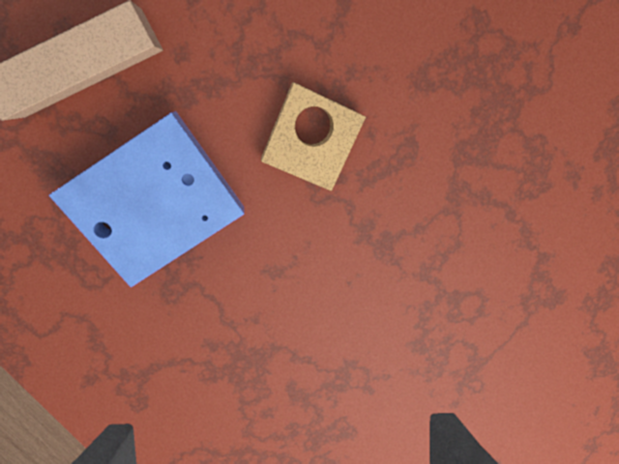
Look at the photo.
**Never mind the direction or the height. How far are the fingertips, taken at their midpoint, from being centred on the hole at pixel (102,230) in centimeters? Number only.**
16

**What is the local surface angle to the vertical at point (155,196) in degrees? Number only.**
90

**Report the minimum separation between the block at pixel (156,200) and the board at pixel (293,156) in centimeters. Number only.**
4

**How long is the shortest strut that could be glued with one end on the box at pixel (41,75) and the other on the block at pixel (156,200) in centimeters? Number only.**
5

